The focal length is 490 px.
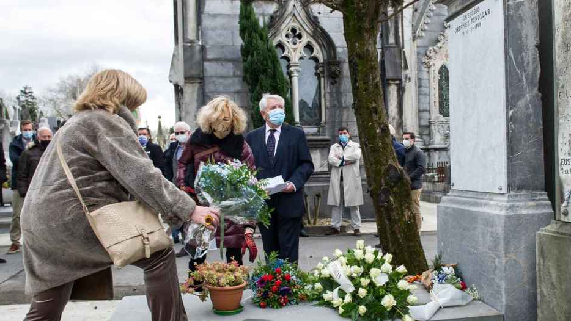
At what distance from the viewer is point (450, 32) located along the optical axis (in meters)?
4.40

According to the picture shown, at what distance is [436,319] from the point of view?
3504 mm

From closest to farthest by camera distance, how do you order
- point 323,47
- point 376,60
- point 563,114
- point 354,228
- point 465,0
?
point 563,114 → point 465,0 → point 376,60 → point 354,228 → point 323,47

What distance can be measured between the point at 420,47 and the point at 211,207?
21.1 m

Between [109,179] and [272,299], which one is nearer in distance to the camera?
[109,179]

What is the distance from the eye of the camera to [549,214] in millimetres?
3586

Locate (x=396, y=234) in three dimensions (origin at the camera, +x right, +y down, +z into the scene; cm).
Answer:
(107, 72, 470)

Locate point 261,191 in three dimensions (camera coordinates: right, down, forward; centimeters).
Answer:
(-18, 23, 368)

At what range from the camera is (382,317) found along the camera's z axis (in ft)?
11.3

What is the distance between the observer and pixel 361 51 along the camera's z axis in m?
4.83

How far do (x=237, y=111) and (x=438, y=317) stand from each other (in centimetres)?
236

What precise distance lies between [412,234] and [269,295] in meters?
1.64

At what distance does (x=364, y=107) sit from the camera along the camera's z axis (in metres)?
4.82

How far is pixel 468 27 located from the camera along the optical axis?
13.4ft

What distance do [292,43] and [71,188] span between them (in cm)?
938

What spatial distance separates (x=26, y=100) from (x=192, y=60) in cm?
5584

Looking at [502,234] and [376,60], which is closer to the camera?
[502,234]

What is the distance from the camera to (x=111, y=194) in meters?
2.93

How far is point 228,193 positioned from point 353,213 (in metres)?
6.46

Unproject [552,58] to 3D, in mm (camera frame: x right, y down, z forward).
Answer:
(1941, -743, 3556)

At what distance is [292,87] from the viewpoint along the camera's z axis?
38.2ft

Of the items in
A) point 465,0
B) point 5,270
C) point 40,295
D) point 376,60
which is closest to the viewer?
point 40,295

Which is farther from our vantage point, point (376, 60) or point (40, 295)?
point (376, 60)
